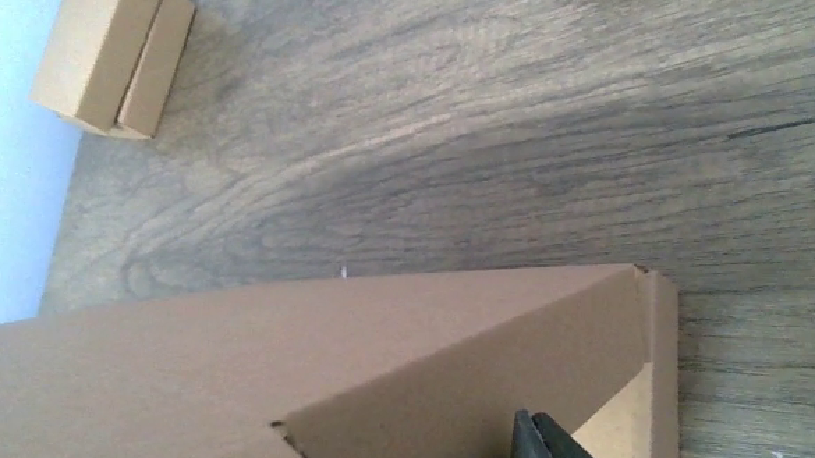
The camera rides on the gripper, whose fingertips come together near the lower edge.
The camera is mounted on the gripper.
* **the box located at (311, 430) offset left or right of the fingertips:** left 14 mm
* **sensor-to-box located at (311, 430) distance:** 67 mm
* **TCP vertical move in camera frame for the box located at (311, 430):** up
